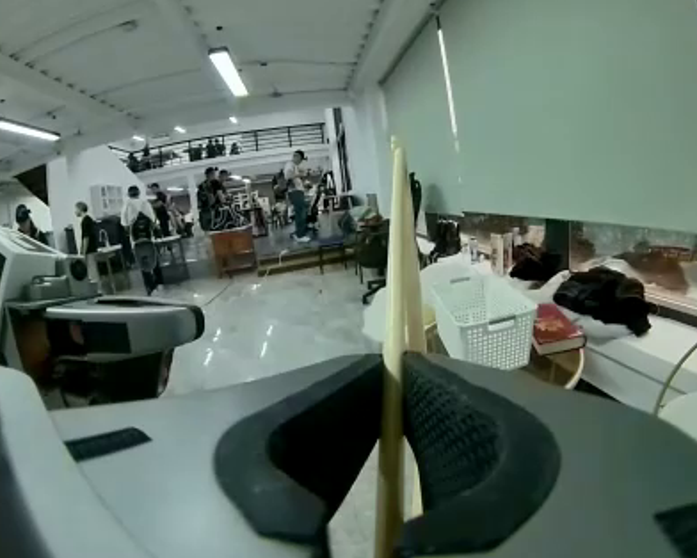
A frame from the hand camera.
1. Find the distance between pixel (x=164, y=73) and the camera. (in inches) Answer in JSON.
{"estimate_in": 95.0}
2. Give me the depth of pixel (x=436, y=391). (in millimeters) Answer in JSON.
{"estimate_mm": 92}
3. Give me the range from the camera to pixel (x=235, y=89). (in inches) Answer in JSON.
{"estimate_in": 108.5}
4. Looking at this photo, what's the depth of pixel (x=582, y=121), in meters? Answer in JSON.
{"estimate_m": 0.760}
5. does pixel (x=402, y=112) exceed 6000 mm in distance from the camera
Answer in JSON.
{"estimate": false}
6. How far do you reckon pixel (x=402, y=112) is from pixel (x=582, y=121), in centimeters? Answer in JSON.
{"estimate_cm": 231.2}
